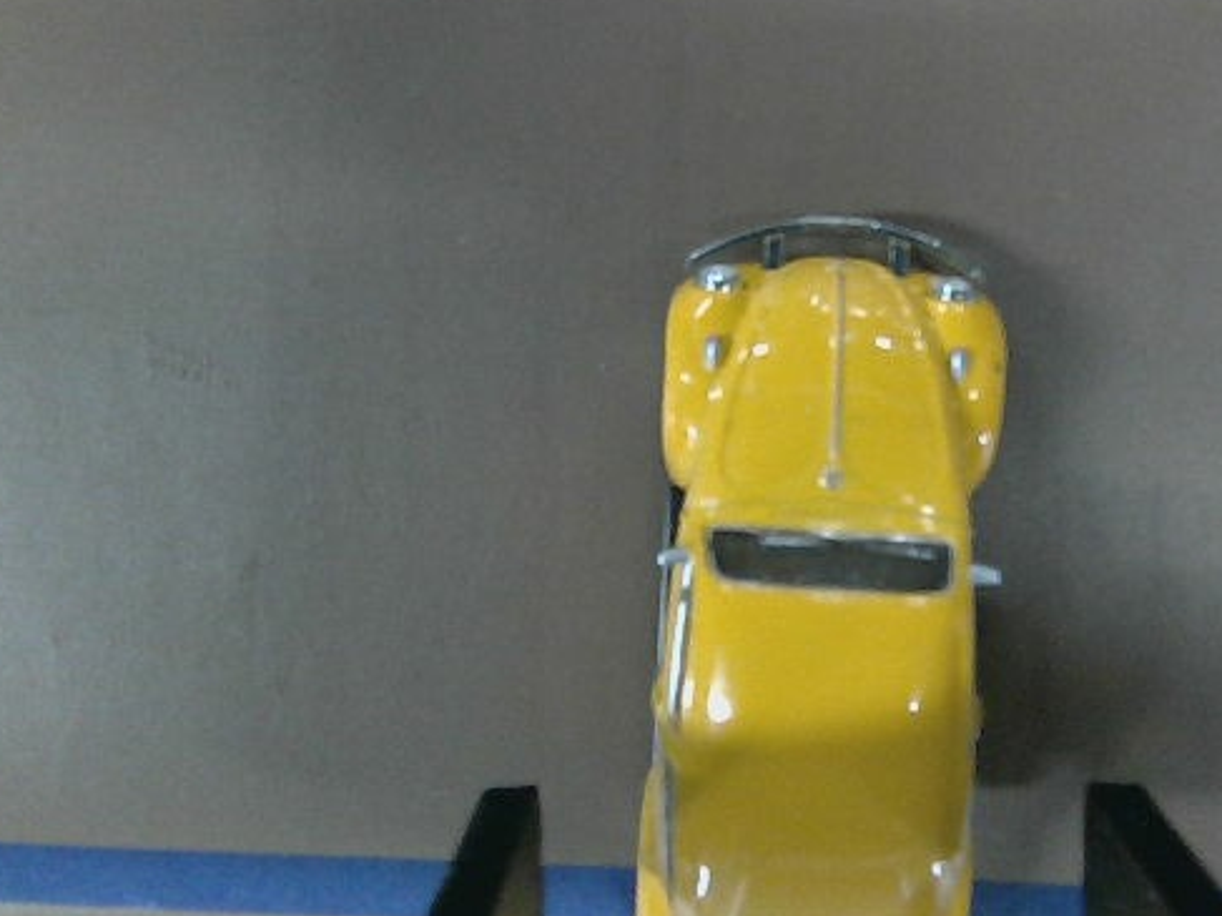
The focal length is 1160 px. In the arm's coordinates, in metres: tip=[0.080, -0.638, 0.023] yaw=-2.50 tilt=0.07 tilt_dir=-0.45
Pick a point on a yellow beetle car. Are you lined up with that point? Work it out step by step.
Yellow beetle car: pixel (834, 342)
Where the gripper would land: (821, 825)
Error right in the picture ≈ 0.001 m
Error up in the picture ≈ 0.067 m
Picture right, in the arm's axes = (cos(yaw), sin(yaw)) = (cos(-2.50), sin(-2.50)) = (-0.801, -0.598)
Picture up, in the arm's axes = (-sin(yaw), cos(yaw)) = (0.598, -0.801)
Move = error right × picture right + error up × picture up = 0.001 × (-0.801, -0.598) + 0.067 × (0.598, -0.801) = (0.039, -0.054) m
Target = tip + move = (0.080, -0.638) + (0.039, -0.054) = (0.119, -0.692) m
Length of the move = √(0.039² + (-0.054)²) = 0.067 m
Lined up (within 0.02 m)? 0.067 ≥ 0.02, so no
